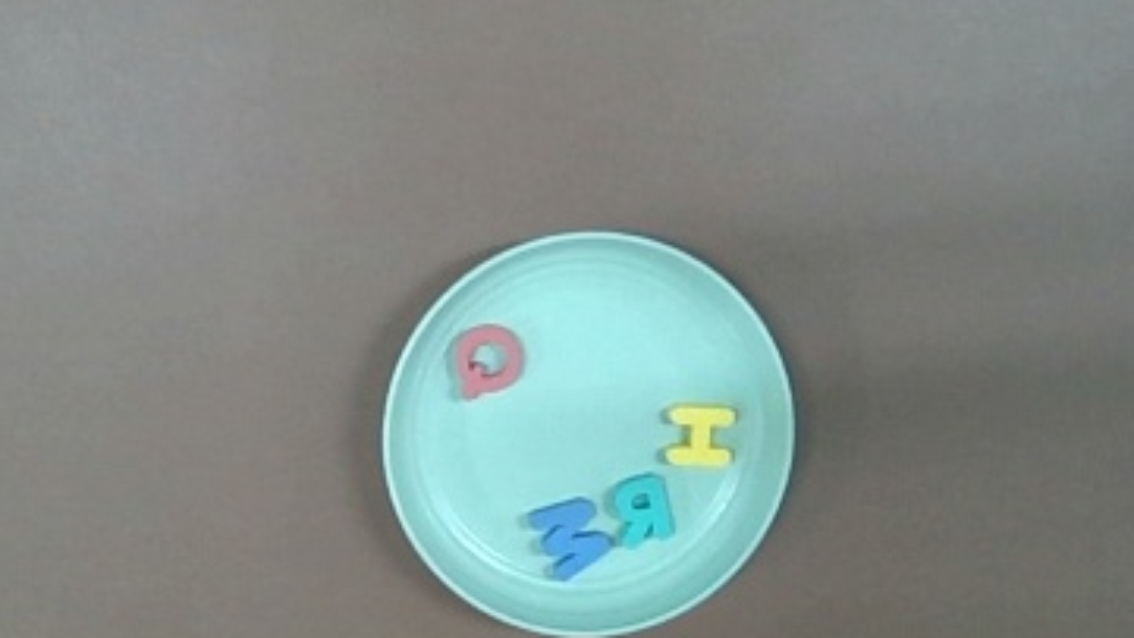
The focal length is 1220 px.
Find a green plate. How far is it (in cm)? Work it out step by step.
Location: (582, 507)
Edges: (384, 435), (793, 435)
Apparent span = 793 − 384 = 409 px
Physical span ≈ 19.8 cm
Depth = focal length × physical span ÷ apparent span = 1220 × 19.8 ÷ 409 = 59.1 cm
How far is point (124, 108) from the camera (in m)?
0.582
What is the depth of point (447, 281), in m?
0.599
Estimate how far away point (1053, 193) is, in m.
0.607
